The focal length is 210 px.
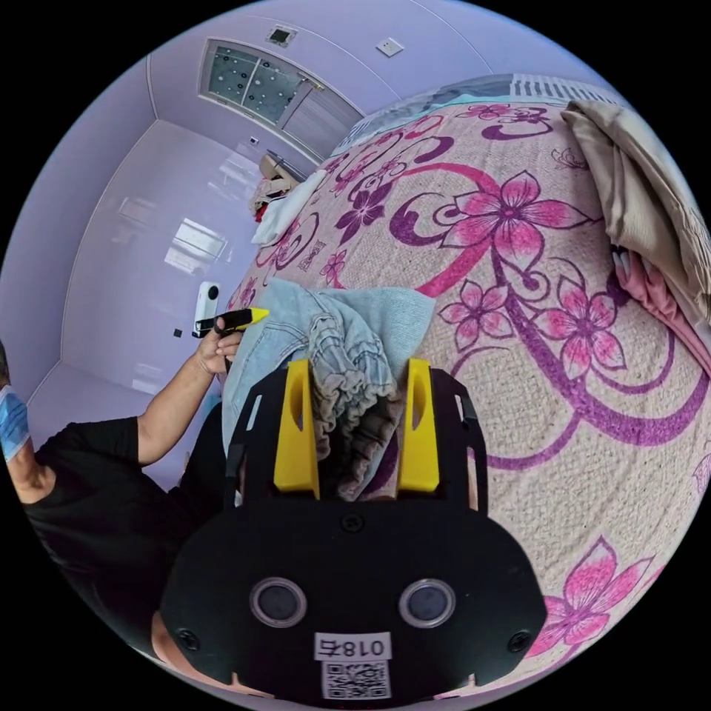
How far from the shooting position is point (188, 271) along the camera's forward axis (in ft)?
6.459

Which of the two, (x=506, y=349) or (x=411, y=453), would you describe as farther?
(x=506, y=349)

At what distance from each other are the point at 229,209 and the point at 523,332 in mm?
3075

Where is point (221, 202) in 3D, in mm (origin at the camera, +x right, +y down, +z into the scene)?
(-1671, -1942, 1778)

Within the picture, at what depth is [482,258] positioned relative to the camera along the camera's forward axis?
0.160 meters

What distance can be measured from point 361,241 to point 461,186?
0.171m

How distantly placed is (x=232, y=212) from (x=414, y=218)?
287.2 cm

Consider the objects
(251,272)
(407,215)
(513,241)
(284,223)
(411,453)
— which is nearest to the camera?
(411,453)

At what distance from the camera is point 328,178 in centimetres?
60.3

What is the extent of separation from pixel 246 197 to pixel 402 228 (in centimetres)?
290.2

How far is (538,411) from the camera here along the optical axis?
105 mm

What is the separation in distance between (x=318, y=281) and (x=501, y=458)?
0.367m

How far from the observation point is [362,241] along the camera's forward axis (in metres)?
0.298

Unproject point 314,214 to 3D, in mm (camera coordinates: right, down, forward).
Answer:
(-128, -434, 521)

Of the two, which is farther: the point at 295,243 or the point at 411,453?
the point at 295,243

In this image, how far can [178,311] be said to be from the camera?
2076 mm

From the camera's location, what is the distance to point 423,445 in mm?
71

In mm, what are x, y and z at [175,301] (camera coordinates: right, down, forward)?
(-2342, -768, 2009)

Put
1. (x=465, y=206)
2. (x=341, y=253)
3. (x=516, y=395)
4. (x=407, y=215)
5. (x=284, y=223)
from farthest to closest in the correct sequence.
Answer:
(x=284, y=223), (x=341, y=253), (x=407, y=215), (x=465, y=206), (x=516, y=395)

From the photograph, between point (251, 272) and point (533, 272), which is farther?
point (251, 272)

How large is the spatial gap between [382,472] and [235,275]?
296.5 cm

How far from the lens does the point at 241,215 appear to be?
200.2 centimetres

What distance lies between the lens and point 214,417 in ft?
1.983
